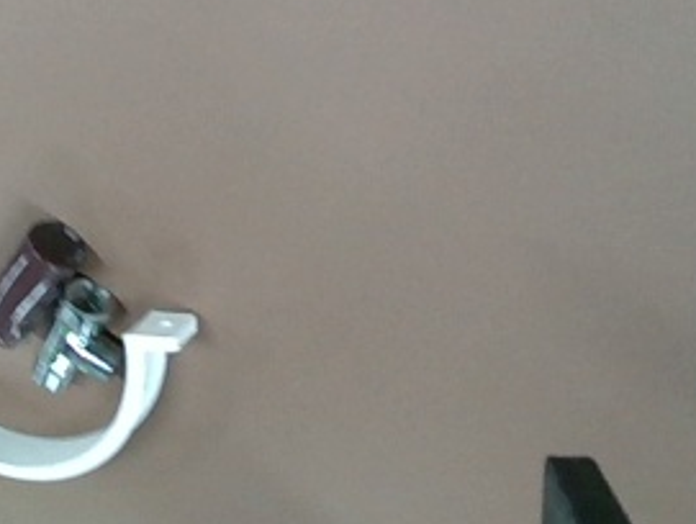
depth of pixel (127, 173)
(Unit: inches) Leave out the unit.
17.8

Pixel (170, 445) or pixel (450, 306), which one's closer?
pixel (450, 306)

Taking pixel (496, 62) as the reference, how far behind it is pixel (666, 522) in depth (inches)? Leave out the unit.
2.8

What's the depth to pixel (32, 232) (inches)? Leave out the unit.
18.1

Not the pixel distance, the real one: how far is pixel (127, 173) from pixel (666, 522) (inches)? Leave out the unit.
11.2

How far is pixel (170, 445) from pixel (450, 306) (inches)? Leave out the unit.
6.6

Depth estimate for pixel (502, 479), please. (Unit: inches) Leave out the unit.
18.5

